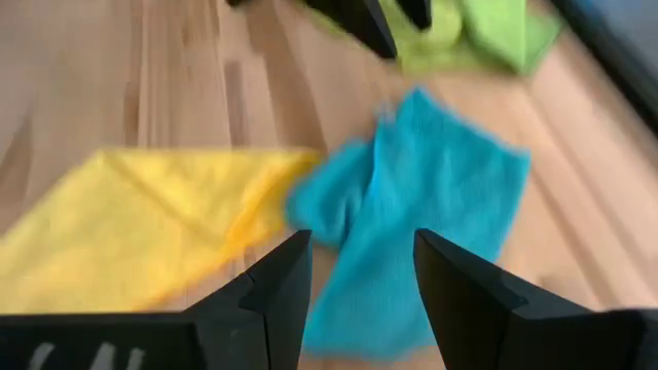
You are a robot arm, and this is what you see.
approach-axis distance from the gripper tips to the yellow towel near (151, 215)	159 mm.
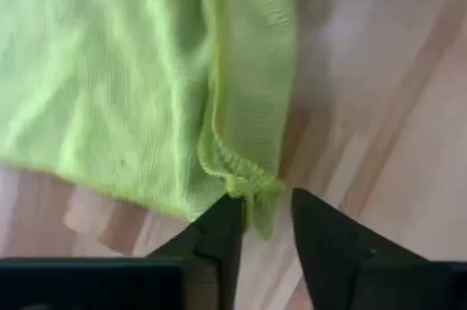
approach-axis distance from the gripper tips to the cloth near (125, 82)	50 mm.
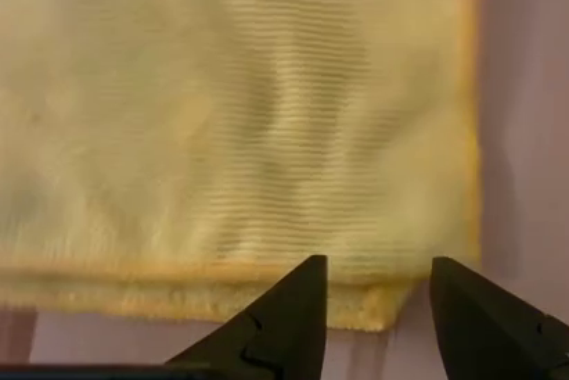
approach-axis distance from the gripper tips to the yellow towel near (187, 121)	24 mm.
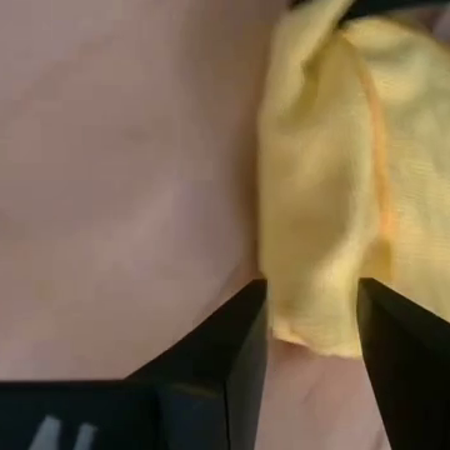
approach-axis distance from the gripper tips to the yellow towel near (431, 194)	76 mm.
